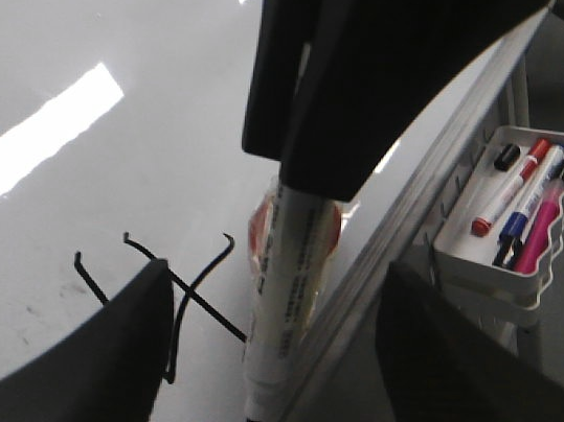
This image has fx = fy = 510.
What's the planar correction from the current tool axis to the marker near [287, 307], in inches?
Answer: right by 0.1, then down by 0.7
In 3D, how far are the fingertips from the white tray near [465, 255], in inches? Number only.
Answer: 15.5
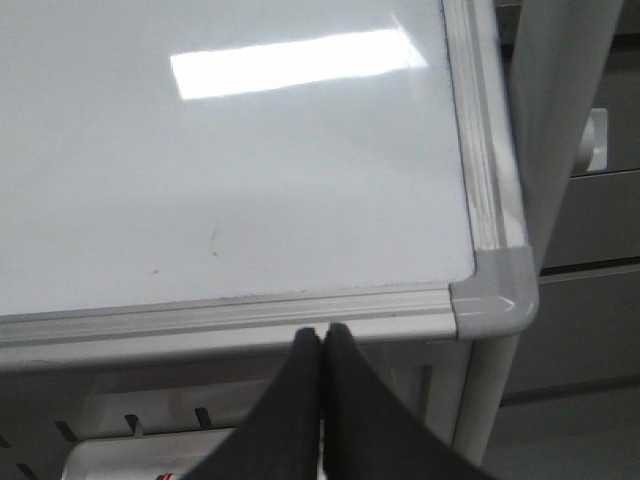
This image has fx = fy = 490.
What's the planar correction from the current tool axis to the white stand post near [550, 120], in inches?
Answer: right by 3.0, then up by 1.8
